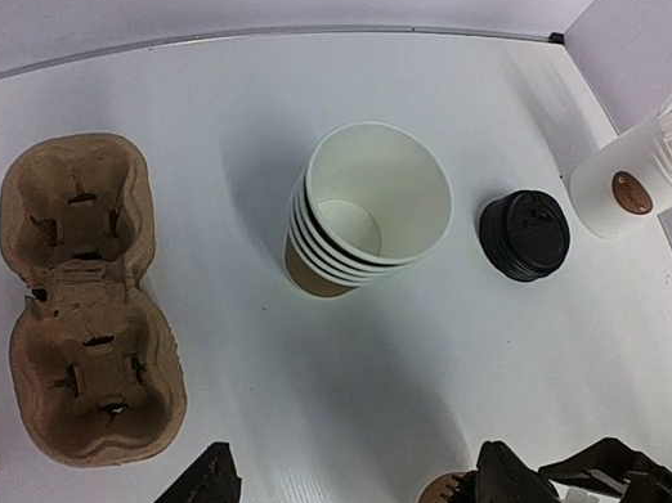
* **lateral correction for the brown pulp cup carrier at 84,300:** Left.
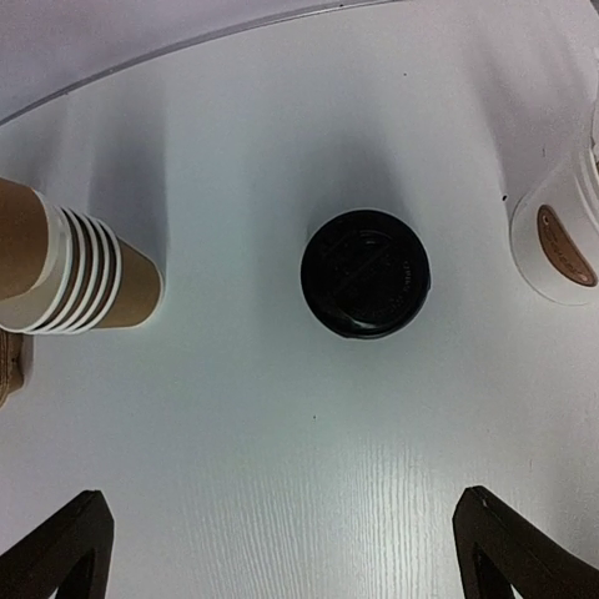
* **lateral correction for the black lid at 366,273:** Right.
